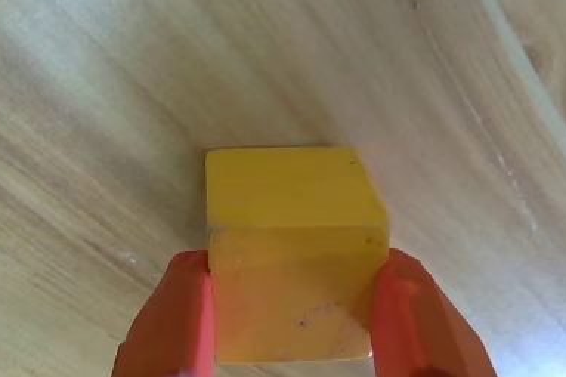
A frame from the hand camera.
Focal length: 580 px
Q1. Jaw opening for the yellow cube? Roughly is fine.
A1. 39 millimeters

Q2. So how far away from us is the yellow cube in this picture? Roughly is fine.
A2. 127 millimeters

